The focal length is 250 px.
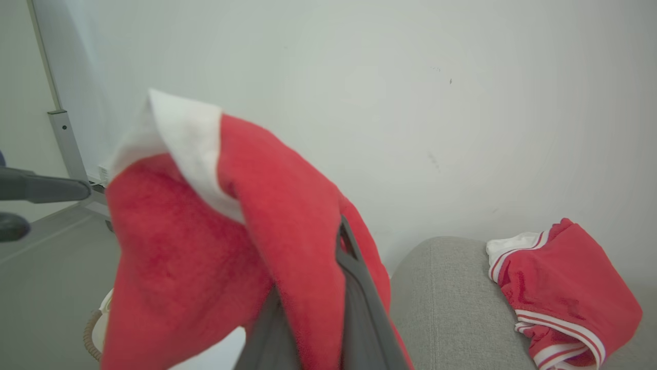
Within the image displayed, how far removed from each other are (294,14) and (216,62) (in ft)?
0.779

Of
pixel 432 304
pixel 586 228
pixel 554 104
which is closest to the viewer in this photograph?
pixel 432 304

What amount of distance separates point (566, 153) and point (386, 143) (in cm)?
35.1

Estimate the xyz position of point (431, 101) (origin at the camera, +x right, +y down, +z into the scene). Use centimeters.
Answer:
(21.4, -21.2, 50.1)

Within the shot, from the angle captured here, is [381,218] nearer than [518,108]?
No

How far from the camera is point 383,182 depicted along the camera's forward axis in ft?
2.004

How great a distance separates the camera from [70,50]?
745mm

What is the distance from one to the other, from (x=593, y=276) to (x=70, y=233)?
4.241 feet

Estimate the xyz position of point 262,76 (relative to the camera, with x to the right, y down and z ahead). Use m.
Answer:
(-0.155, -0.308, 0.592)

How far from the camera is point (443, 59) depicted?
464 millimetres

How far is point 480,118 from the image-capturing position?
19.13 inches

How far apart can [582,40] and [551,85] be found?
79 millimetres

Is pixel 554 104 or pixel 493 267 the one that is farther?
pixel 554 104

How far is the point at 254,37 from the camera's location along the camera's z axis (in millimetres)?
558

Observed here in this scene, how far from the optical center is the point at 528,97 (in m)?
0.445

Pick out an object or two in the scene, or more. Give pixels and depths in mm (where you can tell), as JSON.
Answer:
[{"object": "metal post", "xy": [64, 143], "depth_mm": 699}, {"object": "garment", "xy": [226, 241]}]

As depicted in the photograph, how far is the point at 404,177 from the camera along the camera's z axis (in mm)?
588

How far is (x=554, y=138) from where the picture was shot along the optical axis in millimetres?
458
